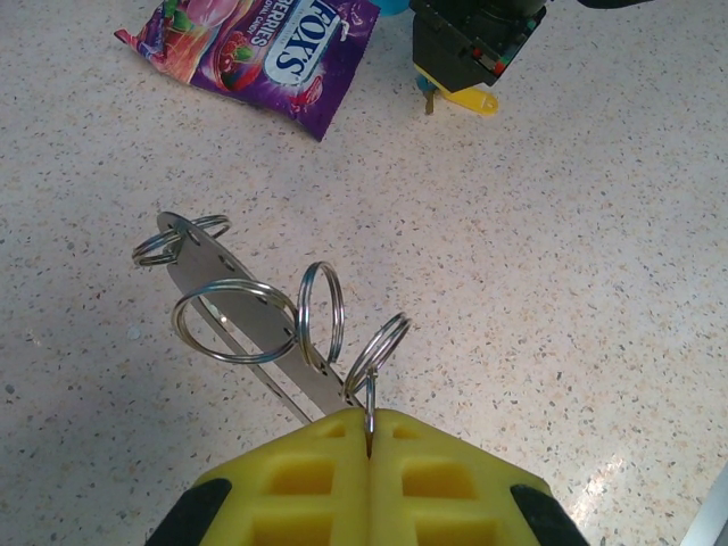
Distance of the spot at <523, 379> from the lens? Give it in metres. Answer in a sentence.
=> It's about 0.258m away.
At what distance from the camera does the spot at <274, 474> appear? Give it in metres. Answer in a sentence.
=> The depth is 0.069m.
Depth check: which is nearer the camera, the spot at <602, 413> or the spot at <688, 146>? Answer in a sentence.
=> That's the spot at <602, 413>.
Determine the distance from the spot at <704, 314> to the spot at <35, 332>. Give it in metres. Answer in a sentence.
=> It's about 0.408m.
Length of the straight line joining the spot at <523, 379> and the spot at <223, 458>? Give it in metres. Answer in a sentence.
=> The distance is about 0.172m.
How much distance lies between the spot at <602, 413> and the spot at <274, 474>, point to point? Give it in metres. Answer in a sentence.
=> That's roughly 0.244m.
What distance separates the spot at <35, 332> from the camera? Give it in metres. Tell me briefly.
=> Looks like 0.241m.
